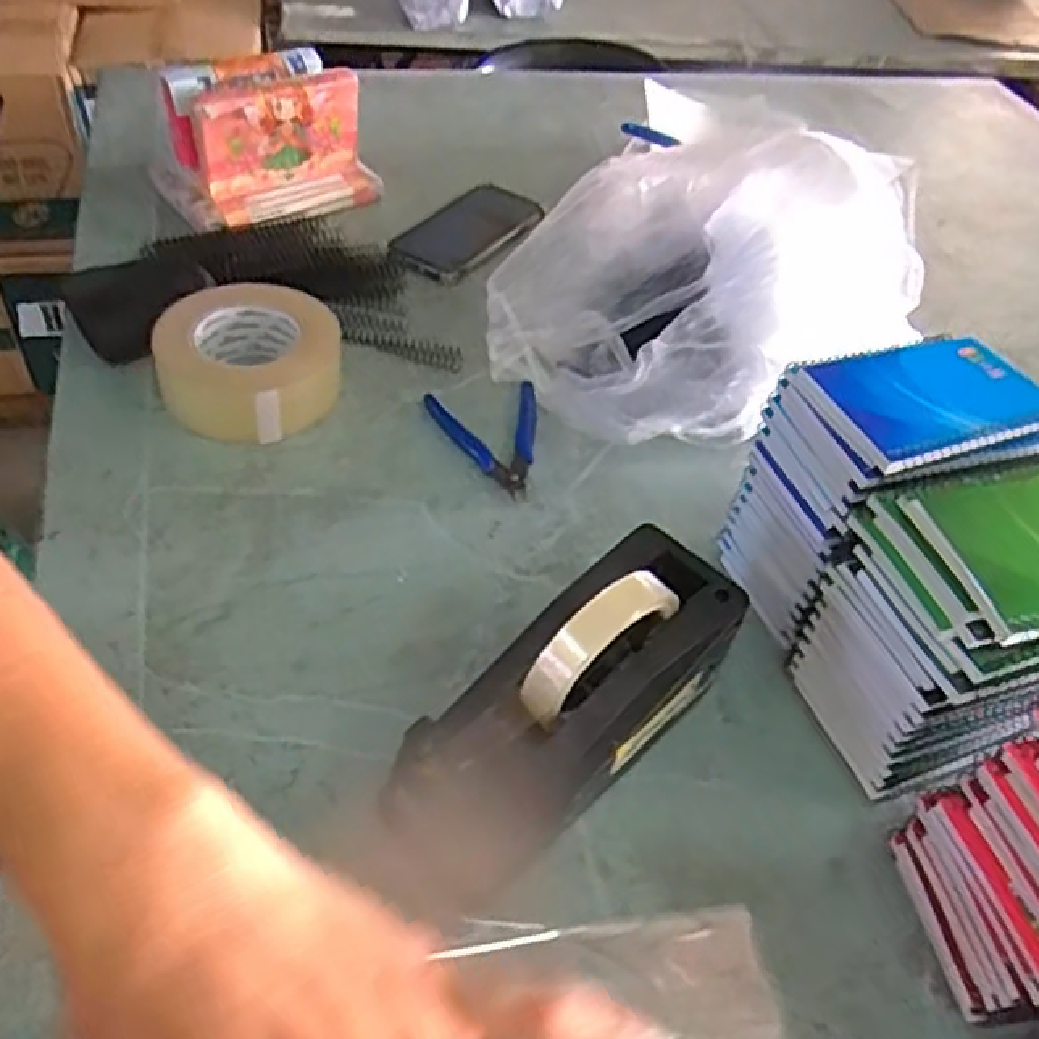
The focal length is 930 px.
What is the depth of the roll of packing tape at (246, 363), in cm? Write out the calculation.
Edge pixels: (153, 363), (342, 363)
Real size ≈ 14.0 cm
Size in pixels = 342 - 153 = 189 px
Depth = focal length · real size / size in pixels = 930 · 14.0 / 189 = 68.9 cm
